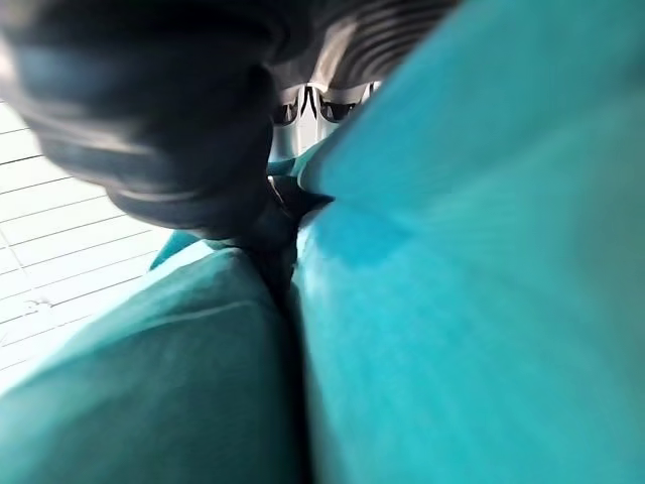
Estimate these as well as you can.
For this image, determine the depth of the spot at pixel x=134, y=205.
About 0.07 metres.

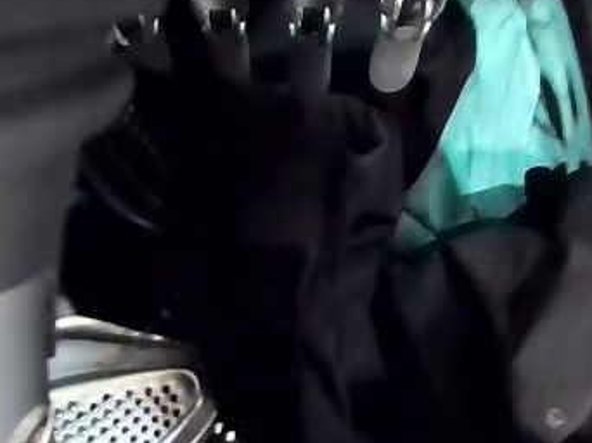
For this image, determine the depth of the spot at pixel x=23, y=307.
About 0.06 metres.

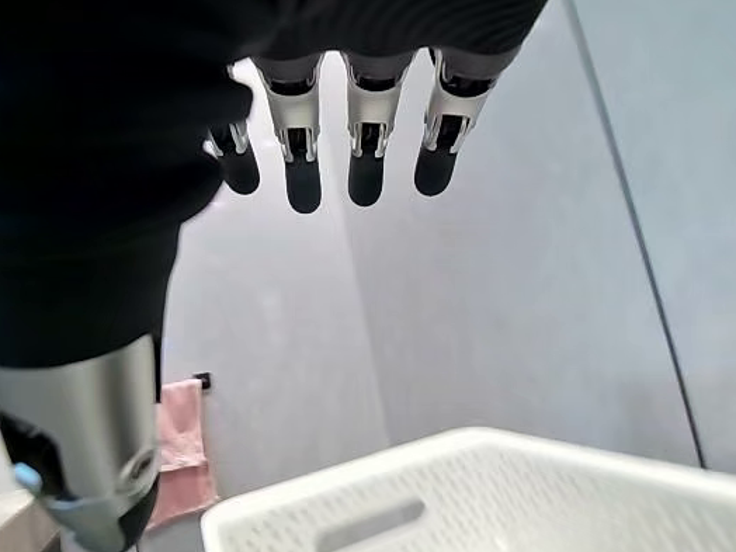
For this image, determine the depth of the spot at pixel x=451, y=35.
About 0.09 metres.

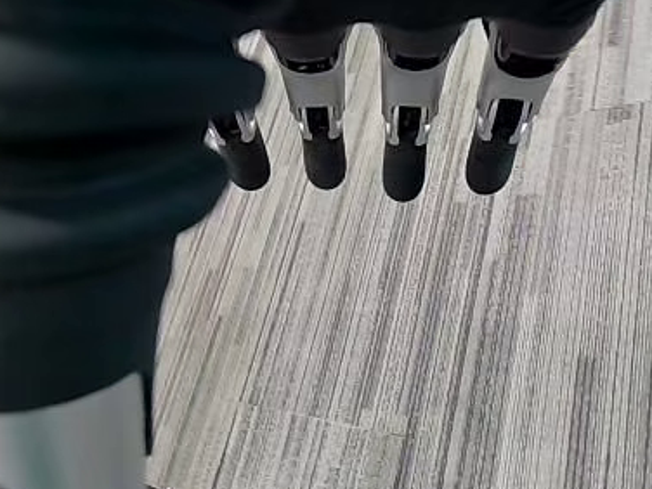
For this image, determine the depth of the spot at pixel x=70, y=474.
About 0.07 metres.

